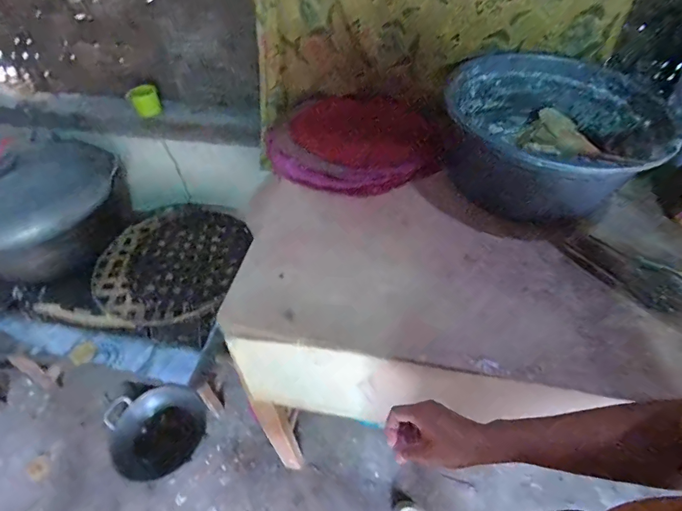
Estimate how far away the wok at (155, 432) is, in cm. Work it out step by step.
Opposite edges: (103, 421), (206, 421)
Physical size ≈ 36.0 cm
Size in the image = 206 − 103 = 103 px
Focal length ≈ 380 px
Distance from the camera = focal length × physical size ÷ size in the image = 380 × 36.0 ÷ 103 = 132.8 cm
